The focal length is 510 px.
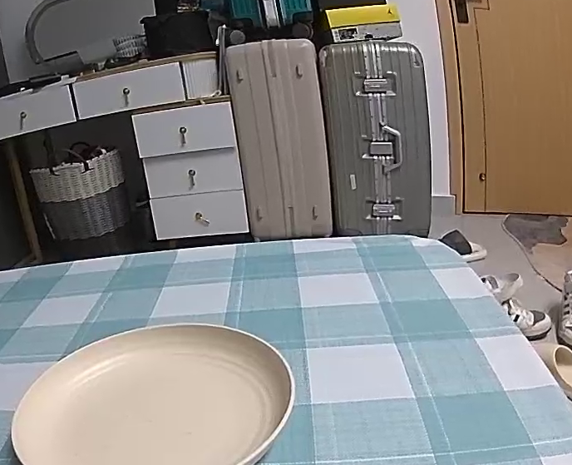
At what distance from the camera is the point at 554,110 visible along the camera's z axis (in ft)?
7.230

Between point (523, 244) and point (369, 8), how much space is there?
42.18 inches

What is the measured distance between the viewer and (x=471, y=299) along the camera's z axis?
0.493m

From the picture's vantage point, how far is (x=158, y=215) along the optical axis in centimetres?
185.7

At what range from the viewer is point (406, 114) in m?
1.692

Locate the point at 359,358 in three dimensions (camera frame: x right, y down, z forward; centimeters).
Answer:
(6.2, 9.9, 40.6)

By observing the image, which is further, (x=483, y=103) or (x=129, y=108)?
(x=483, y=103)

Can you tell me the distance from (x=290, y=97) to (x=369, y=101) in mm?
264

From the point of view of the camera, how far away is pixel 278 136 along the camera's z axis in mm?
1742

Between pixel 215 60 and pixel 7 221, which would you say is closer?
pixel 215 60

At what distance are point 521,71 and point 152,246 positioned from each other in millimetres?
1876

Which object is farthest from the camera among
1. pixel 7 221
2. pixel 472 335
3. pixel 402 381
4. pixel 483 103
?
pixel 483 103

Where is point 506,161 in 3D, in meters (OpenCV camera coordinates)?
(1.069, -0.381, 2.291)

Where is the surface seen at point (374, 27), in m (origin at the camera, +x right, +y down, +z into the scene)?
(0.353, -0.756, 1.755)

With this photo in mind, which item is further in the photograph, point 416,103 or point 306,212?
point 306,212

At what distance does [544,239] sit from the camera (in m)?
2.024

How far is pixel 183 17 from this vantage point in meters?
1.686

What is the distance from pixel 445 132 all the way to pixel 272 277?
6.331ft

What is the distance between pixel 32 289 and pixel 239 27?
1399mm

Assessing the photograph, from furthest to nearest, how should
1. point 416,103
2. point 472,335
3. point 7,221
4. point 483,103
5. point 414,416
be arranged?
point 483,103
point 7,221
point 416,103
point 472,335
point 414,416

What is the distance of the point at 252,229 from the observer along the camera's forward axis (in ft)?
6.118

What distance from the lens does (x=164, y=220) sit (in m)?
1.865

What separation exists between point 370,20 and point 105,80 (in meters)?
0.970
